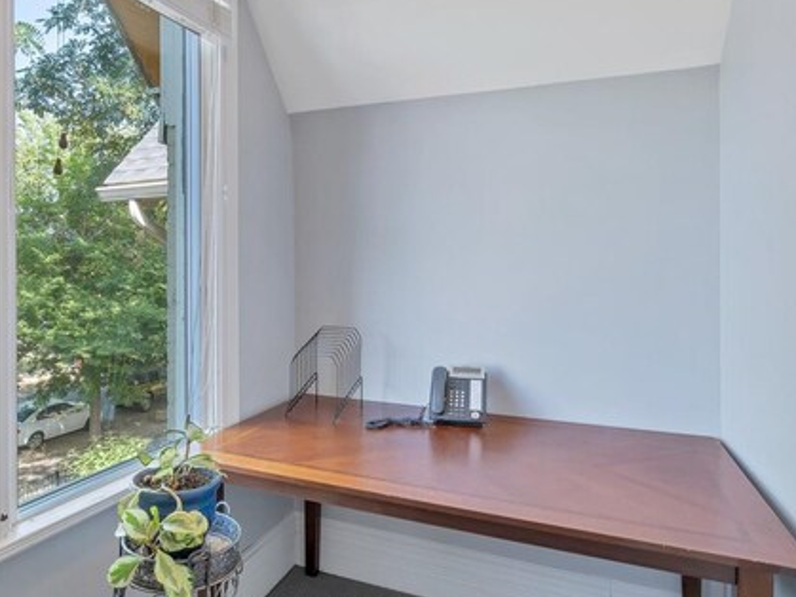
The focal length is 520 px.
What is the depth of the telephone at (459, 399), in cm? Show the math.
Opposite edges: (428, 396), (486, 396)
Actual size parallel to the image plane ~ 20.4 cm
Apparent size = 486 - 428 = 58 px
Depth = focal length * actual size / apparent size = 520 * 20.4 / 58 = 182.9 cm
